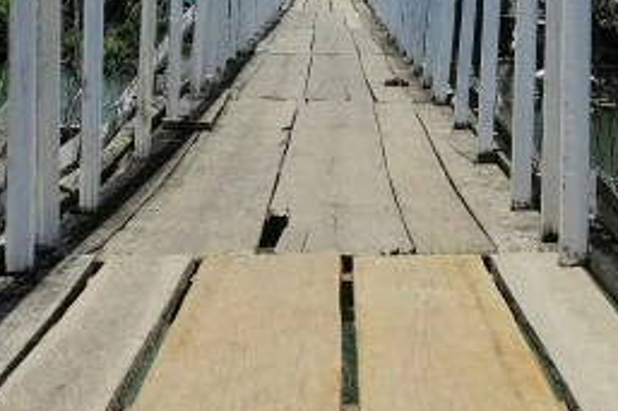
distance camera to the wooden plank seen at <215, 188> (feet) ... 12.1
